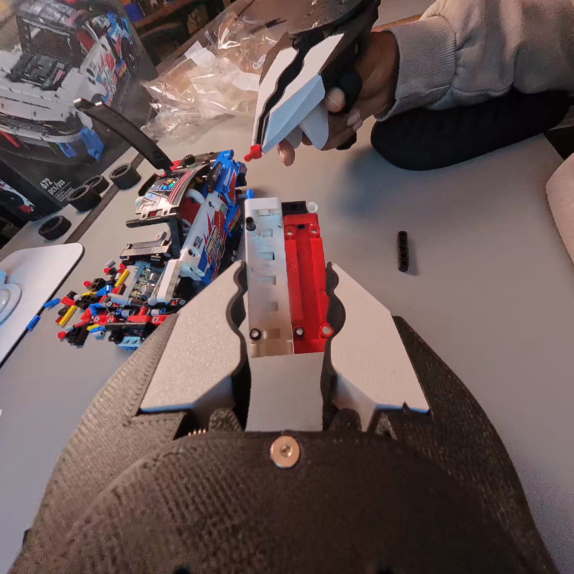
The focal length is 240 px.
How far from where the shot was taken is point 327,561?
0.038 meters

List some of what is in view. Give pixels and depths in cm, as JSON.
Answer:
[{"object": "black beam", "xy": [403, 251], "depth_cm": 20.1}, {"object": "pin", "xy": [253, 152], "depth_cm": 18.5}, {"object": "part-built race car", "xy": [192, 230], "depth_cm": 22.2}]

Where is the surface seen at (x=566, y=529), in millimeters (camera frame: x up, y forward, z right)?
(-109, 108, 126)

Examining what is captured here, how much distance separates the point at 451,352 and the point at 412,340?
0.105 metres

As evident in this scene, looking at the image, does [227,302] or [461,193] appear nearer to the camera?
[227,302]

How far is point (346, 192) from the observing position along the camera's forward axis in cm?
27.2

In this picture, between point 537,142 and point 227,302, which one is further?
point 537,142

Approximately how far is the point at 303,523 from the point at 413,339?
62 mm

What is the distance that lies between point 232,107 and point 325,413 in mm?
502

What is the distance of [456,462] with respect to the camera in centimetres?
5.2

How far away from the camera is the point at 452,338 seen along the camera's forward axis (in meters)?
0.164

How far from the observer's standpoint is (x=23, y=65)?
0.362m

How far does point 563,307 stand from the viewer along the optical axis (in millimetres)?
158

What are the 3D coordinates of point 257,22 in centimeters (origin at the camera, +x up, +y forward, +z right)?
(53.6, 48.8, -6.0)

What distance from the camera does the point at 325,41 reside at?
0.616ft

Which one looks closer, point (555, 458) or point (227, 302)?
point (227, 302)

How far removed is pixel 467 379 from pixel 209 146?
48.1cm

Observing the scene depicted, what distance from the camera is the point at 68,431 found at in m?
0.194
